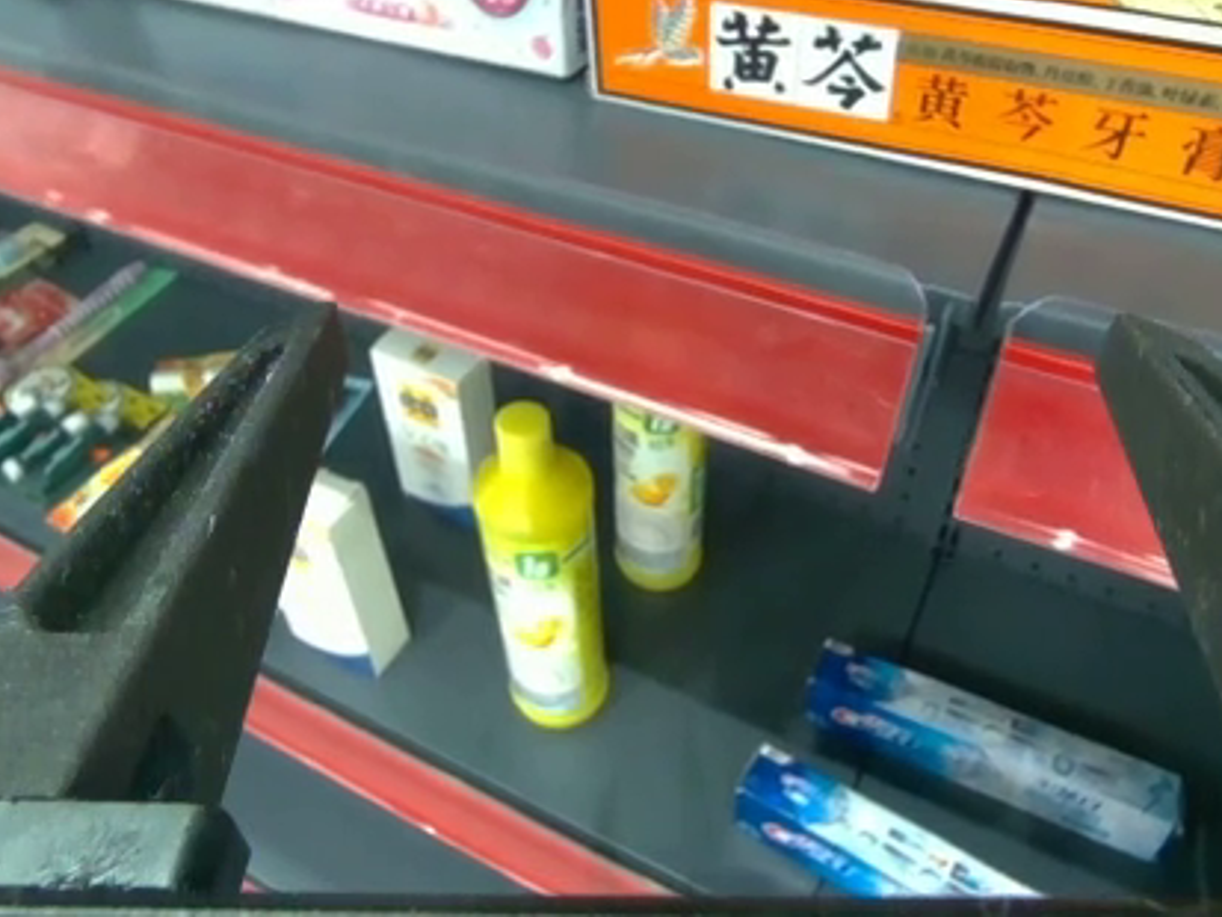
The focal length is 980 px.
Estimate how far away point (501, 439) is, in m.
0.454
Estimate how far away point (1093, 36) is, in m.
0.219
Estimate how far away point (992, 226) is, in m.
0.237
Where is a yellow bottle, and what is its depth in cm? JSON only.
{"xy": [537, 477], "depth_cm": 46.2}
